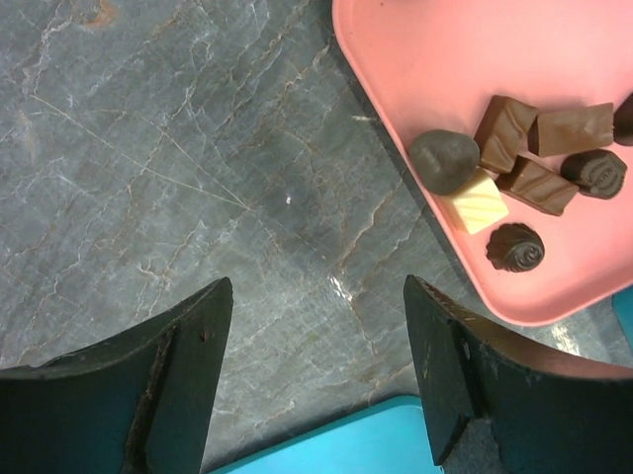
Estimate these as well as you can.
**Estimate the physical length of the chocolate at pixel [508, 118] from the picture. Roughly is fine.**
Approximately 34 millimetres.

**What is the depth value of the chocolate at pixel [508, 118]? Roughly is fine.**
Approximately 185 millimetres.

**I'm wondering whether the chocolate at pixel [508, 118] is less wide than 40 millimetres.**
Yes.

